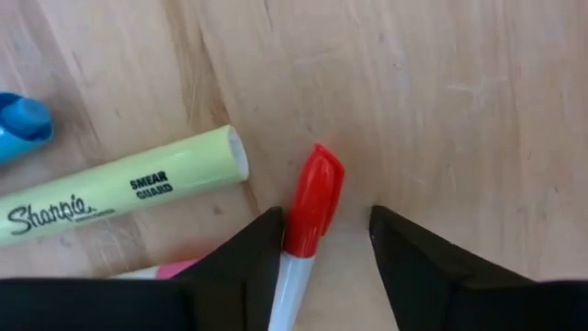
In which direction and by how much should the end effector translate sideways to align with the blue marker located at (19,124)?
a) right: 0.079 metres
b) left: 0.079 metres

b

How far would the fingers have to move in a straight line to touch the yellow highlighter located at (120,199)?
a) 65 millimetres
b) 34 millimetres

a

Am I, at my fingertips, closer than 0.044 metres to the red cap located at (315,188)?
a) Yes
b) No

a

